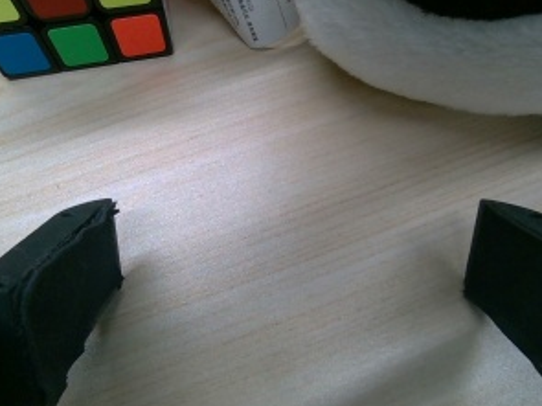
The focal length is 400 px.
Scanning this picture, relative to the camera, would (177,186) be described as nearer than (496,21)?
No

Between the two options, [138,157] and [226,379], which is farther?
[138,157]

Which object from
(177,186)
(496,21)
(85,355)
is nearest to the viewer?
(496,21)

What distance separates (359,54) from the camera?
9.3 cm

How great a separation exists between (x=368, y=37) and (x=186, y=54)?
2.78 inches

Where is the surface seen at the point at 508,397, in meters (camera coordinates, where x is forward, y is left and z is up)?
(0.090, -0.053, -0.043)

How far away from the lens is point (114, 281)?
9.0 centimetres

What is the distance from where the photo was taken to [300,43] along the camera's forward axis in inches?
5.42

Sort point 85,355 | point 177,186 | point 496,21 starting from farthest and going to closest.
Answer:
1. point 177,186
2. point 85,355
3. point 496,21

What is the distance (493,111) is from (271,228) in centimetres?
6.2

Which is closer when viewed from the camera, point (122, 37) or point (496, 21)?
point (496, 21)

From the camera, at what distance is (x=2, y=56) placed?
11.8 cm

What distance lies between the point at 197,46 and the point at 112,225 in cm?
8.0

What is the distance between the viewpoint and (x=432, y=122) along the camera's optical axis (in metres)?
0.12

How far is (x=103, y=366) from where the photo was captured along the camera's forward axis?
9.1 centimetres

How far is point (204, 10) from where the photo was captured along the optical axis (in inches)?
5.69

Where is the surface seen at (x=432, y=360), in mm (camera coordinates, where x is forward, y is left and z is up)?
(93, -37, -36)

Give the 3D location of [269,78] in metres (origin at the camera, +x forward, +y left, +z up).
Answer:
(0.131, 0.001, 0.041)

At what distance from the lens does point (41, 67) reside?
0.411 feet

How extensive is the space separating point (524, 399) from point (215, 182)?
0.09 meters

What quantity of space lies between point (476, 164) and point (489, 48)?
0.05m

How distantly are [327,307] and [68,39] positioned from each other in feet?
0.36

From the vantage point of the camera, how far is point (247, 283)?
10.0 centimetres
